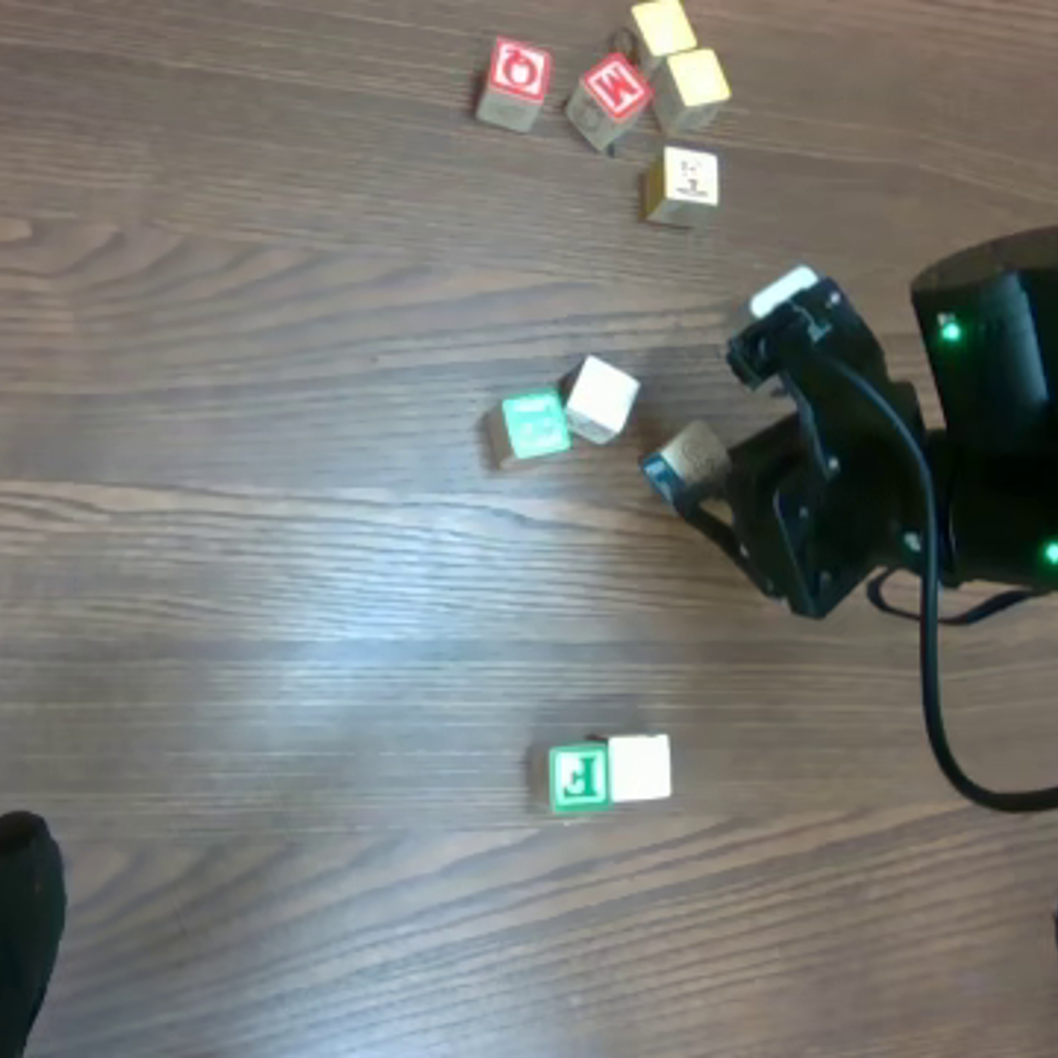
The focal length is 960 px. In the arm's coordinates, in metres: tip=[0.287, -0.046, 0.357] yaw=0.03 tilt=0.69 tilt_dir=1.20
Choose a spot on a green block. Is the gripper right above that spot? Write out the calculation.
Green block: at (580, 762)
Spot straight below the gripper: (299, 727)
Gap right in the picture ~ 0.126 m
Gap up in the picture ~ -0.015 m
Picture right, in the arm's axes = (cos(yaw), sin(yaw)) = (cos(0.03), sin(0.03)) = (1.000, 0.030)
Picture up, in the arm's axes = (-sin(yaw), cos(yaw)) = (-0.030, 1.000)
Move = gap right * picture right + gap up * picture up = 0.126 * (1.000, 0.030) + (-0.015) * (-0.030, 1.000) = (0.126, -0.011) m
Target = tip + move = (0.287, -0.046) + (0.126, -0.011) = (0.413, -0.057) m
Length of the move = sqrt(0.126**2 + (-0.011)**2) = 0.126 m
Lined up (within 0.02 m)? 0.126 >= 0.02, so no
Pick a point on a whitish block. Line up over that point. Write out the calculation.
Whitish block: at (598, 401)
Spot straight below the gripper: (299, 727)
Gap right in the picture ~ 0.133 m
Gap up in the picture ~ 0.160 m
Picture right, in the arm's axes = (cos(yaw), sin(yaw)) = (cos(0.03), sin(0.03)) = (1.000, 0.030)
Picture up, in the arm's axes = (-sin(yaw), cos(yaw)) = (-0.030, 1.000)
Move = gap right * picture right + gap up * picture up = 0.133 * (1.000, 0.030) + 0.160 * (-0.030, 1.000) = (0.128, 0.164) m
Target = tip + move = (0.287, -0.046) + (0.128, 0.164) = (0.415, 0.118) m
Length of the move = sqrt(0.128**2 + 0.164**2) = 0.208 m
Lined up before moving (within 0.02 m)? 0.208 >= 0.02, so no
